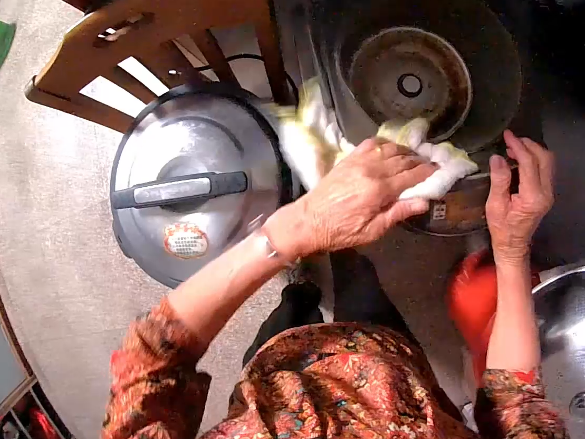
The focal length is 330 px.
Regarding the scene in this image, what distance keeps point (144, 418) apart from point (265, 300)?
3.777 ft

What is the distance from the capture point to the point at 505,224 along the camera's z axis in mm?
279

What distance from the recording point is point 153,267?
1.895 ft

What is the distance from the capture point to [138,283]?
1418mm

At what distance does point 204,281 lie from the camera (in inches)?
11.59

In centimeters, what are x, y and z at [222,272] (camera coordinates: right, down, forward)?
(-6.5, 4.7, 29.4)

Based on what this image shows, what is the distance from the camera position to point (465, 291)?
103.7cm

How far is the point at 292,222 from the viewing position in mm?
294

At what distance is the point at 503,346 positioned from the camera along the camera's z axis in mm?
301

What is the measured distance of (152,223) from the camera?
545 millimetres

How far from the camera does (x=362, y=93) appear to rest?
1.452ft

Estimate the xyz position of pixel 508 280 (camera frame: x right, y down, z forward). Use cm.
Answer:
(23.6, 6.6, 29.8)

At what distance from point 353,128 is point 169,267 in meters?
0.414

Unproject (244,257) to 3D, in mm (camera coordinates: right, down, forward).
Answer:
(-45, 34, 295)
